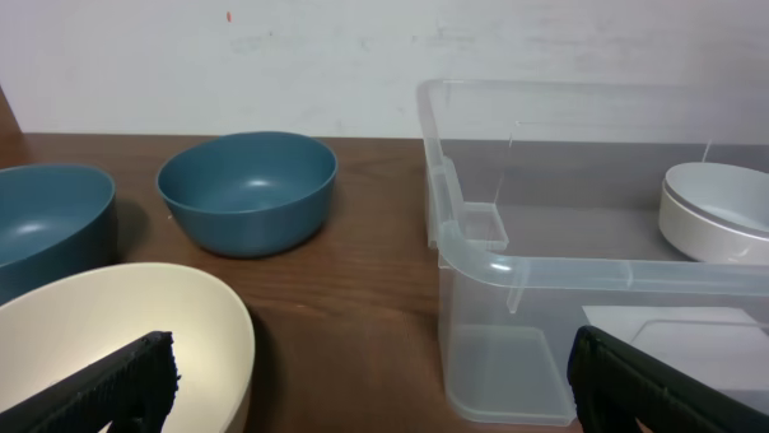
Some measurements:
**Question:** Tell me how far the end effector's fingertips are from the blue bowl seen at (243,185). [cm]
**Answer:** 40.0cm

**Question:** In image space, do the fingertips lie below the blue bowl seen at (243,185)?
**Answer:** yes

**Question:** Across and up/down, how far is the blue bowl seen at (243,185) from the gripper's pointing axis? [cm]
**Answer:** left: 13.7cm and down: 11.4cm

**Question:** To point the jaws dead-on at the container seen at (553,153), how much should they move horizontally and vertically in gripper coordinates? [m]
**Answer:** right: 0.187m and down: 0.062m

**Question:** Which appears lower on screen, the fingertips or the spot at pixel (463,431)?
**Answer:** the spot at pixel (463,431)

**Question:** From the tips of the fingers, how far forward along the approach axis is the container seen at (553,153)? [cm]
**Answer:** 31.8cm

